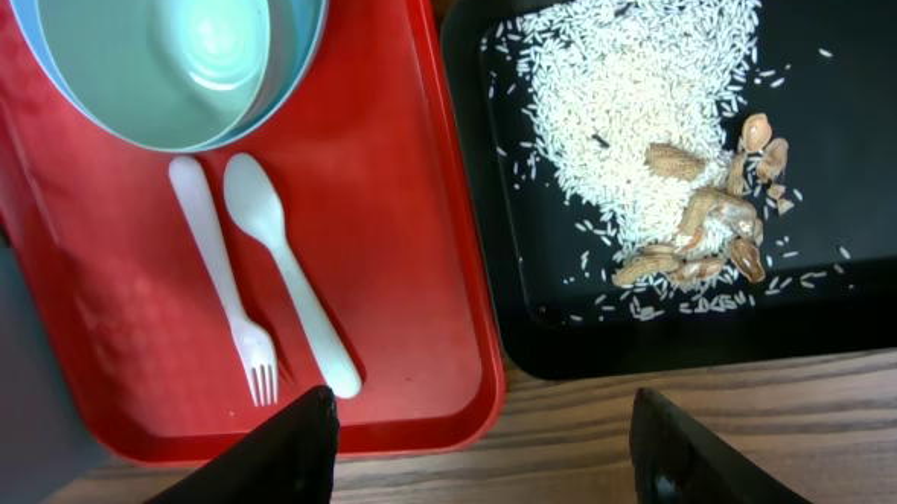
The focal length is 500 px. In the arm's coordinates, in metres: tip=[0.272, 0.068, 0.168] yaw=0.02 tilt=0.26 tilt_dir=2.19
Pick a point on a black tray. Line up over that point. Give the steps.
Black tray: pixel (868, 108)
Going straight down, the gripper lands at: (533, 225)
Gap right in the picture ≈ 0.152 m
Gap up in the picture ≈ 0.060 m
Picture right, in the arm's axes = (cos(yaw), sin(yaw)) = (cos(0.02), sin(0.02)) = (1.000, 0.020)
Picture up, in the arm's axes = (-sin(yaw), cos(yaw)) = (-0.020, 1.000)
Move = gap right · picture right + gap up · picture up = 0.152 · (1.000, 0.020) + 0.060 · (-0.020, 1.000) = (0.151, 0.063) m
Target = tip + move = (0.272, 0.068) + (0.151, 0.063) = (0.423, 0.131) m
Length of the move = √(0.151² + 0.063²) = 0.164 m
Lined up before the move (within 0.02 m)? 0.164 ≥ 0.02, so no
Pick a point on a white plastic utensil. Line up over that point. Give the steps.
White plastic utensil: pixel (252, 198)
Going straight down, the gripper lands at: (533, 225)
Gap right in the picture ≈ -0.160 m
Gap up in the picture ≈ 0.011 m
Picture right, in the arm's axes = (cos(yaw), sin(yaw)) = (cos(0.02), sin(0.02)) = (1.000, 0.020)
Picture up, in the arm's axes = (-sin(yaw), cos(yaw)) = (-0.020, 1.000)
Move = gap right · picture right + gap up · picture up = -0.160 · (1.000, 0.020) + 0.011 · (-0.020, 1.000) = (-0.160, 0.008) m
Target = tip + move = (0.272, 0.068) + (-0.160, 0.008) = (0.112, 0.076) m
Length of the move = √((-0.160)² + 0.008²) = 0.160 m
Lined up before the move (within 0.02 m)? 0.160 ≥ 0.02, so no
